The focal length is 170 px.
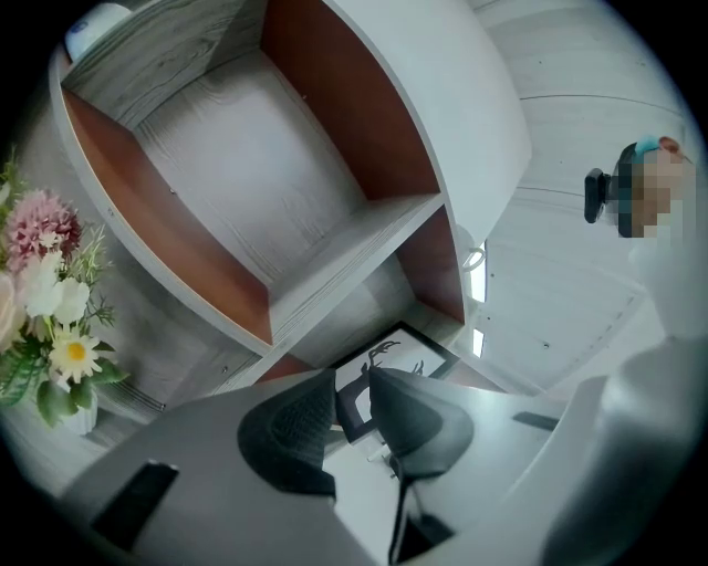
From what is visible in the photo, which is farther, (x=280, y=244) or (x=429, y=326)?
(x=429, y=326)

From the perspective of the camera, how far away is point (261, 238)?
0.198 m

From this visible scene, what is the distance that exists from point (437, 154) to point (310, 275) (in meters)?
0.372

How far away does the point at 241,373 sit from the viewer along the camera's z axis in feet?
0.366

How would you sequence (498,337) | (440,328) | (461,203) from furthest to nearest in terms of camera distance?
1. (498,337)
2. (461,203)
3. (440,328)

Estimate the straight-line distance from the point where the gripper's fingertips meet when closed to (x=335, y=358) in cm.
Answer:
24.6

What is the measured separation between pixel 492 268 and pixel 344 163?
8.437 ft

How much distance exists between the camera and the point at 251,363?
0.114m

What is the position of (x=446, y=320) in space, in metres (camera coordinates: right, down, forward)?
(0.188, 0.075, 0.312)

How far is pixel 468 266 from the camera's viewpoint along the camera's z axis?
0.238m

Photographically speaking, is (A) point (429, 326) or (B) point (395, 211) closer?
(B) point (395, 211)

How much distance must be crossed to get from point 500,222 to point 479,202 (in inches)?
65.47

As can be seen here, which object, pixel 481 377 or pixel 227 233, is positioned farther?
pixel 481 377

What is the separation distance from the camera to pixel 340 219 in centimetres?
24.2

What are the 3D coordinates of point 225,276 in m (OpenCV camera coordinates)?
(-0.117, -0.006, 0.129)

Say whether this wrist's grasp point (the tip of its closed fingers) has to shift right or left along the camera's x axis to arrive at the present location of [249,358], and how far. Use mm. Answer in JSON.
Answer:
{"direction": "left", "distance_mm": 95}

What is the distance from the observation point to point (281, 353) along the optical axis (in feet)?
0.384

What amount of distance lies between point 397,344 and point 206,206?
0.369 meters

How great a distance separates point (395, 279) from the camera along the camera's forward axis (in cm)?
33.5

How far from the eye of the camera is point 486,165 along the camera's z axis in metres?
0.387

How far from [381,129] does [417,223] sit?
0.105m

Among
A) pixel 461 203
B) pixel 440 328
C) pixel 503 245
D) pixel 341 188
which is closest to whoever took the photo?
pixel 341 188

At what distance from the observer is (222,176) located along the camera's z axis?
0.489 feet

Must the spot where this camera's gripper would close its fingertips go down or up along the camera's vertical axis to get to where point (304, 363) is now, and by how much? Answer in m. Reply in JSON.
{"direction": "down", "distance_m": 0.097}

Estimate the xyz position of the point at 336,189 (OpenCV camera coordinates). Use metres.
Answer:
(-0.025, -0.137, 0.224)

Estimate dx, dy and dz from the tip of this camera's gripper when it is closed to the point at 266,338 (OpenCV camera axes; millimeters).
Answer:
(-75, -11, 5)

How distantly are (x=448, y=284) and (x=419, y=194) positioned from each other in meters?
0.150
